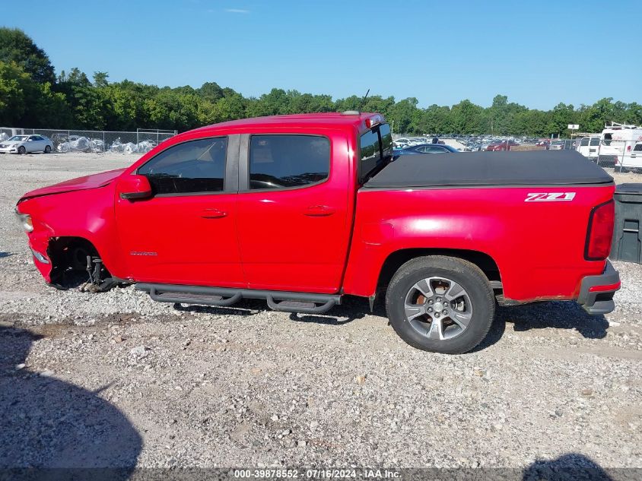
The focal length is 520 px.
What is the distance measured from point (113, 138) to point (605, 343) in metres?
44.4

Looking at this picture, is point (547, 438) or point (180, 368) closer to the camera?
point (547, 438)

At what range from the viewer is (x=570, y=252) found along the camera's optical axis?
3.90 m

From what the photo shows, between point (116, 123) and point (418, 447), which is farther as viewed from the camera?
point (116, 123)

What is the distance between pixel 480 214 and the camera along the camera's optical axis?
399 centimetres

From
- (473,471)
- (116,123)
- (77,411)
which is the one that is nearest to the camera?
(473,471)

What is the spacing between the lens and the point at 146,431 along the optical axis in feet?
11.0

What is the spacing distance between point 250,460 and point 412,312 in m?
1.87

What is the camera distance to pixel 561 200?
3.80 m

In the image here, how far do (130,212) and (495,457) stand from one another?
3732mm

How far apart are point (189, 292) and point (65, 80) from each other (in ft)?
259

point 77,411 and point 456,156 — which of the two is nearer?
point 77,411

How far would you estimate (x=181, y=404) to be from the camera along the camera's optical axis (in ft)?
12.0

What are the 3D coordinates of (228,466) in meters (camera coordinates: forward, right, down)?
(3.01, -0.54, 1.32)

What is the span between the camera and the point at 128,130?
214 feet

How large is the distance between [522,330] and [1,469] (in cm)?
420

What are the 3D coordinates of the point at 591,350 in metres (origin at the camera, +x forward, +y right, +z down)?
(4.43, 2.32, 0.94)

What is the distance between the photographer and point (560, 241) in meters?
3.88

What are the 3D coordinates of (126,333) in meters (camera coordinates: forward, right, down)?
(4.82, -1.81, 0.87)

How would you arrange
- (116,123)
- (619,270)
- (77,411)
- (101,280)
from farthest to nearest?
(116,123) > (619,270) > (101,280) > (77,411)

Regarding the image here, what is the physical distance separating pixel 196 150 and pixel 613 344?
13.6 feet

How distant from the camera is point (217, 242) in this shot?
185 inches

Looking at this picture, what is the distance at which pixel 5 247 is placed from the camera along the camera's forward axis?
7.85m
